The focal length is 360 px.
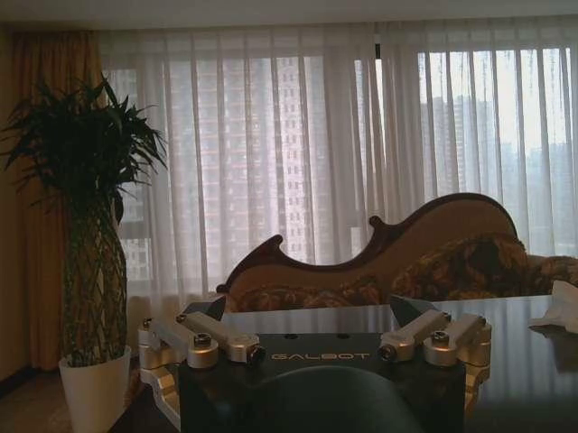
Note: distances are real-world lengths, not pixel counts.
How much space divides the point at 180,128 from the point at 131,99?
0.40 metres

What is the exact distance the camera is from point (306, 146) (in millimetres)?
2540

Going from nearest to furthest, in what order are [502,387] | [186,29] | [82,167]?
1. [502,387]
2. [82,167]
3. [186,29]

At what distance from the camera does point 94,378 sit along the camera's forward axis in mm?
1664

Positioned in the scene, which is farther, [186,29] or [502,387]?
[186,29]

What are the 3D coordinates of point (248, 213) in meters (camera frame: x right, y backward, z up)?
(-0.293, -2.529, 0.055)

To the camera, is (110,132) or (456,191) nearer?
(110,132)

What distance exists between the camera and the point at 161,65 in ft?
8.21

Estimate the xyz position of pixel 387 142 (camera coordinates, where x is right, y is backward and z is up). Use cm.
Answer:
(71.0, -258.1, 57.5)

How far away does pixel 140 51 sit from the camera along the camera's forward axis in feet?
8.20

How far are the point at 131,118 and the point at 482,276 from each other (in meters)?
1.93

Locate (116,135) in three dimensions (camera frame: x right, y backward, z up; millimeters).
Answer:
(-852, -1739, 420)

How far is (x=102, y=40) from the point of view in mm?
2441

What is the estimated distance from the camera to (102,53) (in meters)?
2.49

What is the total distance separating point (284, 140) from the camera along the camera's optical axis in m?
2.53

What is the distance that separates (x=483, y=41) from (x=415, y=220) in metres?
1.63

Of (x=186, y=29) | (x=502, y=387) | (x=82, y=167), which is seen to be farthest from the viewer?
(x=186, y=29)

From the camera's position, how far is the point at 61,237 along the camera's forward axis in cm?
232.5

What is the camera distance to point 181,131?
2.51 m

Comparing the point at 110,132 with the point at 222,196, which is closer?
the point at 110,132

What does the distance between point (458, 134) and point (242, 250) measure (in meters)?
1.79

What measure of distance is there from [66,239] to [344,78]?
2.19 meters

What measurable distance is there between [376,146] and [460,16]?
999 mm
